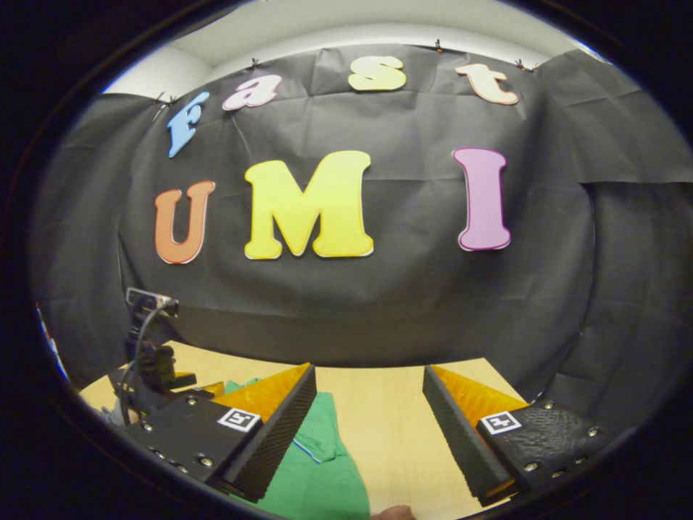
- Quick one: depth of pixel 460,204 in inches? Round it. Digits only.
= 21
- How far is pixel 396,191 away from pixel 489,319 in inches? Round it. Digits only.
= 19
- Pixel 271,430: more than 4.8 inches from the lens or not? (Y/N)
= N
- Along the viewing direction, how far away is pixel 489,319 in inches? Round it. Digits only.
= 21
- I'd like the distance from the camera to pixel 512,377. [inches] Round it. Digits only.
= 21
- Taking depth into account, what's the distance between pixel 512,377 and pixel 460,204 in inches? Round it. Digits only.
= 26
